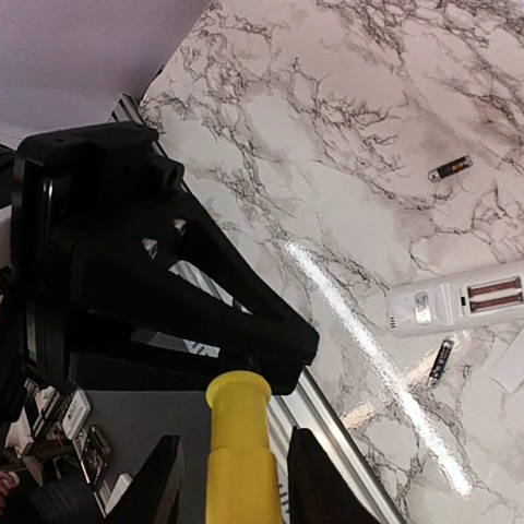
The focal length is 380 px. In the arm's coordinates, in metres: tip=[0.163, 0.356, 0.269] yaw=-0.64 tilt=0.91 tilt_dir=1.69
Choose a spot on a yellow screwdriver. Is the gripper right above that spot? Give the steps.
Yellow screwdriver: pixel (242, 431)
Spot straight below the gripper: (235, 447)
Gap right in the image ~ 0.007 m
Gap up in the image ~ 0.008 m
Image right, in the arm's axes = (cos(yaw), sin(yaw)) = (cos(-0.64), sin(-0.64)) = (0.802, -0.597)
Image up, in the arm's axes = (-sin(yaw), cos(yaw)) = (0.597, 0.802)
Move = gap right * image right + gap up * image up = 0.007 * (0.802, -0.597) + 0.008 * (0.597, 0.802) = (0.010, 0.002) m
Target = tip + move = (0.163, 0.356) + (0.010, 0.002) = (0.173, 0.358) m
Distance to move = sqrt(0.010**2 + 0.002**2) = 0.010 m
Lined up (within 0.02 m)? 0.010 < 0.02, so yes
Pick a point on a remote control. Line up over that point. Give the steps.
Remote control: pixel (465, 300)
Spot straight below the gripper: (235, 447)
Gap right in the image ~ 0.035 m
Gap up in the image ~ 0.041 m
Image right, in the arm's axes = (cos(yaw), sin(yaw)) = (cos(-0.64), sin(-0.64)) = (0.802, -0.597)
Image up, in the arm's axes = (-sin(yaw), cos(yaw)) = (0.597, 0.802)
Move = gap right * image right + gap up * image up = 0.035 * (0.802, -0.597) + 0.041 * (0.597, 0.802) = (0.053, 0.012) m
Target = tip + move = (0.163, 0.356) + (0.053, 0.012) = (0.216, 0.368) m
Distance to move = sqrt(0.053**2 + 0.012**2) = 0.054 m
Lined up before the move (within 0.02 m)? 0.054 >= 0.02, so no
